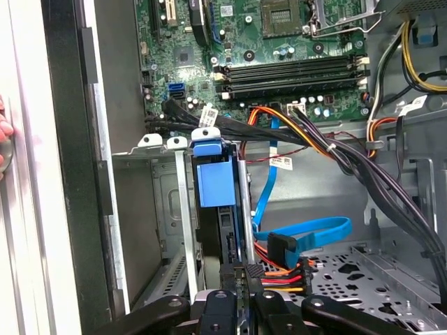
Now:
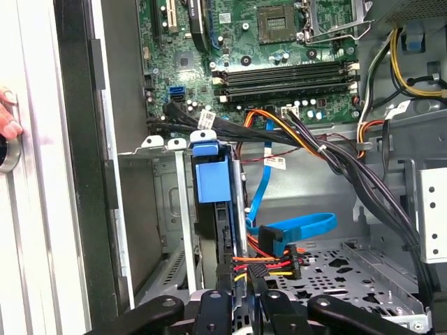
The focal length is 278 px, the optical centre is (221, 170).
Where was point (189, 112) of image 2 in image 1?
[190, 110]
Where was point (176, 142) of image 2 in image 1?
[176, 141]
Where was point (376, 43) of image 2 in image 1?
[385, 37]
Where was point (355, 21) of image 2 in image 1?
[364, 13]
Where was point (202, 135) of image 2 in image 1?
[205, 133]
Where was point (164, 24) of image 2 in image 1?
[162, 17]
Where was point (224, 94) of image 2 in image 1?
[226, 91]
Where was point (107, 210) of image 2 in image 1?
[101, 216]
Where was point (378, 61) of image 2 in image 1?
[388, 55]
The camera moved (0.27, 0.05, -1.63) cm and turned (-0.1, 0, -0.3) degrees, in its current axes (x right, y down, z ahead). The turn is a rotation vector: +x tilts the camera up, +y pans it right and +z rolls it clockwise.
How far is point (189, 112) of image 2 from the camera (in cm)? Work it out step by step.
Same point in image 1: (190, 110)
Lens distortion: small
With the camera's turn undone = (190, 110) rotated by (0.1, 0, 0.3) degrees = (190, 109)
Disparity in y = 109 - 112 = -3 px, too small to triangulate
Depth by eye ≈ 31.9 cm
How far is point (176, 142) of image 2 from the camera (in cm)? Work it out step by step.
Same point in image 1: (176, 141)
Lens distortion: small
With the camera's turn undone = (176, 141) rotated by (0.1, 0, 0.3) degrees = (176, 140)
Disparity in y = 140 - 142 = -2 px, too small to triangulate
Depth by eye ≈ 18.6 cm
